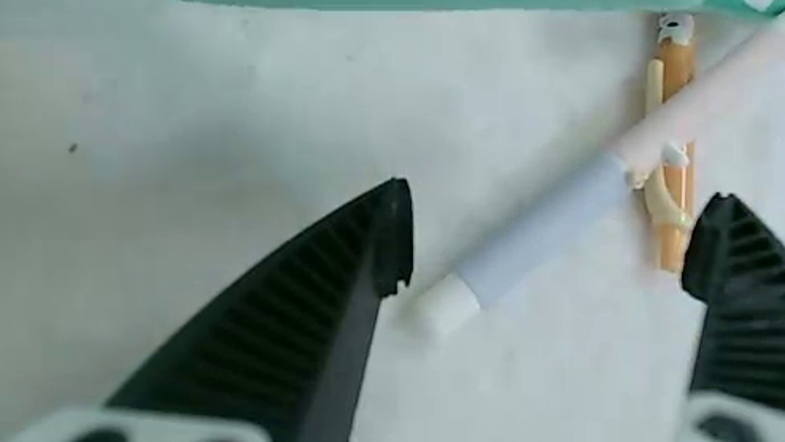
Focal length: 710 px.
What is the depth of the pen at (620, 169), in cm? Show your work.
Physical size ≈ 1.2 cm
Opposite edges: (605, 150), (634, 187)
Size in pixels = √((634 - 605)² + (187 - 150)²) = 47 px
Depth = focal length · physical size / size in pixels = 710 · 1.2 / 47 = 18.1 cm
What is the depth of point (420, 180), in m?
0.18
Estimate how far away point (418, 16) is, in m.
0.20
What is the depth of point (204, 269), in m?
0.16
